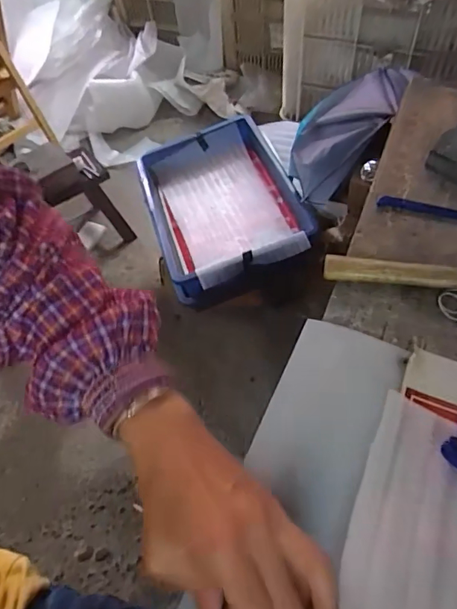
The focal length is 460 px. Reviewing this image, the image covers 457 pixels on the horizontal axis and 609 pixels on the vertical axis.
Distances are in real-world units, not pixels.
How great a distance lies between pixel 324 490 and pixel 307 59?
37.70 inches

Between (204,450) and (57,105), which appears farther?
(57,105)

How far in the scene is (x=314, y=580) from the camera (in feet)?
0.861

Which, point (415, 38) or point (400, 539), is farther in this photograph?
point (415, 38)

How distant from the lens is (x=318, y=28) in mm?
924

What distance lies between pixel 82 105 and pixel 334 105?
41.32 inches

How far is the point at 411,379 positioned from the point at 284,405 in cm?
10.2

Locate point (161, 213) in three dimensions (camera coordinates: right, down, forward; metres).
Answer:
(-0.145, -0.200, 1.011)

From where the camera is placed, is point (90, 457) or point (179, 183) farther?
point (179, 183)

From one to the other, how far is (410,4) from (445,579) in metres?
0.933

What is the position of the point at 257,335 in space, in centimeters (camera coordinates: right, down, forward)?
(6.8, 7.0, 106.6)

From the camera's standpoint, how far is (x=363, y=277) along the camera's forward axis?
411 mm

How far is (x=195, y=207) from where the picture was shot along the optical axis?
1032 mm

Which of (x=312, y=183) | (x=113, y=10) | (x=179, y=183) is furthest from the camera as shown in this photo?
(x=113, y=10)

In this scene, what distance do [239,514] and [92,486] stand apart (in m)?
0.772

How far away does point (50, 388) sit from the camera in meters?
0.308

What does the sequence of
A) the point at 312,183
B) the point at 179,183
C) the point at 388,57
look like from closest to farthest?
the point at 312,183, the point at 388,57, the point at 179,183

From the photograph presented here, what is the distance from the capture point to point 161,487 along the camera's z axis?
0.898ft

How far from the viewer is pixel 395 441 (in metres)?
0.334

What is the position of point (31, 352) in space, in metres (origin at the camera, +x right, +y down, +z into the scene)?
(-0.138, 0.033, 0.333)

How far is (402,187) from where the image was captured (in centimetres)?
48.4

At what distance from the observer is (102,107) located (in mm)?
1561

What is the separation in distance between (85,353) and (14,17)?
1934 millimetres
